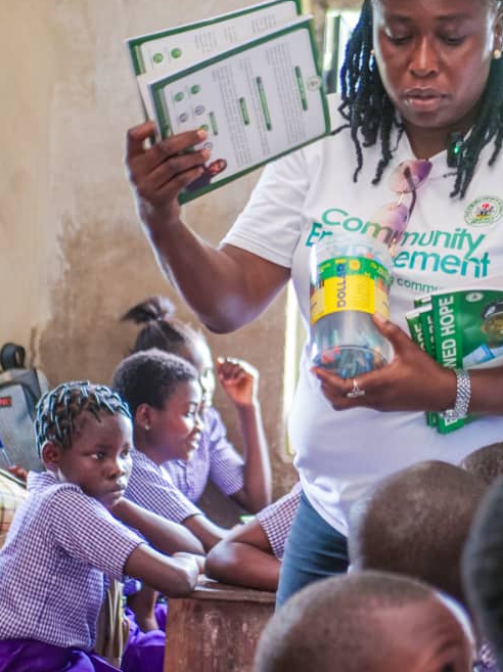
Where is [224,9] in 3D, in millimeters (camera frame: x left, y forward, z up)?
(101, 4600, 1211)

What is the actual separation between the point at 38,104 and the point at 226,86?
2963 mm

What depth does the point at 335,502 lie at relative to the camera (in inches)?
73.8

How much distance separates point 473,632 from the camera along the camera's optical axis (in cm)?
148

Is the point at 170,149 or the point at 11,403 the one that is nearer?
the point at 170,149

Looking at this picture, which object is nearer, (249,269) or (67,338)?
(249,269)

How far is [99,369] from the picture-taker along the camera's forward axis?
185 inches

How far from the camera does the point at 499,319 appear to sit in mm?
1749

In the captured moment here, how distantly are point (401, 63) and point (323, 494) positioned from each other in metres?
0.66

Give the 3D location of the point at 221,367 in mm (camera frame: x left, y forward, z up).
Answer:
(103, 4279, -108)

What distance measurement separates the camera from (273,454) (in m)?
4.65

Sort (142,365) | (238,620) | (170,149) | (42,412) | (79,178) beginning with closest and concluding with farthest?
(170,149) < (238,620) < (42,412) < (142,365) < (79,178)

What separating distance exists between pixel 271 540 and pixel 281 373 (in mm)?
1960

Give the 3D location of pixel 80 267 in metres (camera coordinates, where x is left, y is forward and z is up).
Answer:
(0.64, 4.70, 0.26)

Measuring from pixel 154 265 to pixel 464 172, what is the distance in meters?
2.88

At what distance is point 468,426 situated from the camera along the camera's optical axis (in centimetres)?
183

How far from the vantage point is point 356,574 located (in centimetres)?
131

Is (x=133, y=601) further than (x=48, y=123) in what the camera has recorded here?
No

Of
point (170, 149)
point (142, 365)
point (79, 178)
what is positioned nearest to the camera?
point (170, 149)

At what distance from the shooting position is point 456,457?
184cm

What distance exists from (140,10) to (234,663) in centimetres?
301

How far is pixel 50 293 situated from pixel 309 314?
9.74 ft

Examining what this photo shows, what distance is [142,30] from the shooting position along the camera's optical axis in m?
4.61
